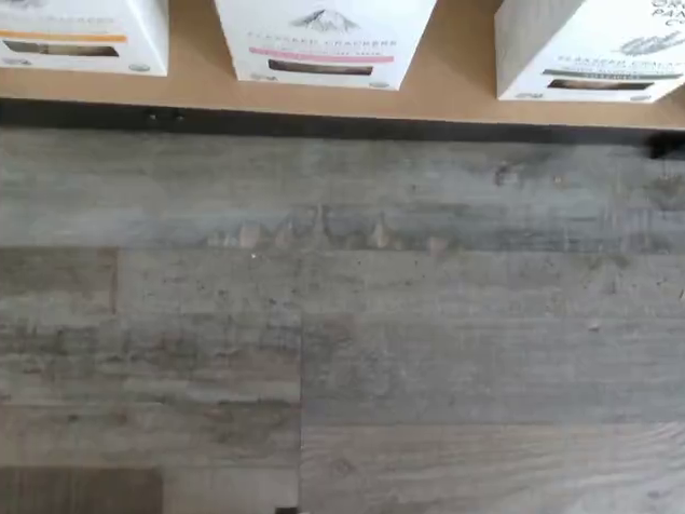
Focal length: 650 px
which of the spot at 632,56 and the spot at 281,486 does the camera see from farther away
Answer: the spot at 281,486
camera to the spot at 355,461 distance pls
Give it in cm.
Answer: 52.8 centimetres
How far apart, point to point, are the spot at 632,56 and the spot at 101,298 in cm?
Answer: 42.3 centimetres
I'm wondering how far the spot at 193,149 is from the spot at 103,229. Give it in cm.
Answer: 9.8 centimetres
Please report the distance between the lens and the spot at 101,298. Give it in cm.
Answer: 52.9 centimetres
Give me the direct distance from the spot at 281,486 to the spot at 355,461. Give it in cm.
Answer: 6.3 centimetres
